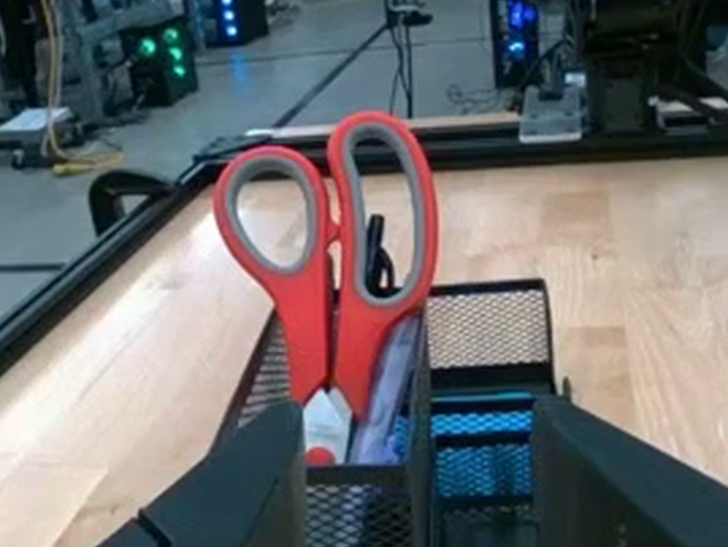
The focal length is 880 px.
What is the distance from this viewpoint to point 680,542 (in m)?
0.069

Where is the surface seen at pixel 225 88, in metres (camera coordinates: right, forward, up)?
(-0.826, 5.168, 1.097)

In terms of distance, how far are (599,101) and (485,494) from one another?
0.455m

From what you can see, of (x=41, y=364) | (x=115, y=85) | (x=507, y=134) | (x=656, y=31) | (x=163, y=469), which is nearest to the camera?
(x=163, y=469)

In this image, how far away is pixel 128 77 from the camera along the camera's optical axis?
16.189 feet

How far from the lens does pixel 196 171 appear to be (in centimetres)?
77.7

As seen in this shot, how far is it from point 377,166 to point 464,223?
152mm

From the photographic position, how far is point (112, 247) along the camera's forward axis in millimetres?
633

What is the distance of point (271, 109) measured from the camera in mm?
4563

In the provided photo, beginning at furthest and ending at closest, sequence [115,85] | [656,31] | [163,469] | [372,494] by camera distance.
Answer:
[115,85]
[656,31]
[163,469]
[372,494]

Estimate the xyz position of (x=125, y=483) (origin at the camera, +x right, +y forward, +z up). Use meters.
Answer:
(-0.108, 0.390, -0.095)

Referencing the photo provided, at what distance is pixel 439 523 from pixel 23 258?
305.4 cm

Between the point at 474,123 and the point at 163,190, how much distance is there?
0.969ft

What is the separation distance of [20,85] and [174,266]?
4.537 meters

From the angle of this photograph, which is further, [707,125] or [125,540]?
[707,125]

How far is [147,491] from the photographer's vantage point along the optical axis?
38.2 cm

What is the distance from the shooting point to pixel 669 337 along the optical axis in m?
0.455

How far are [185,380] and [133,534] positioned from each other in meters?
0.411

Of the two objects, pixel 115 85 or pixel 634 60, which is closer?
pixel 634 60

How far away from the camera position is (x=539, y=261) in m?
0.560

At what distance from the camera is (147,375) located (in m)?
0.483

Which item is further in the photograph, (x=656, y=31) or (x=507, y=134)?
(x=507, y=134)

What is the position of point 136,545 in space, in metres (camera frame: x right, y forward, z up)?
(-0.018, 0.068, -0.021)
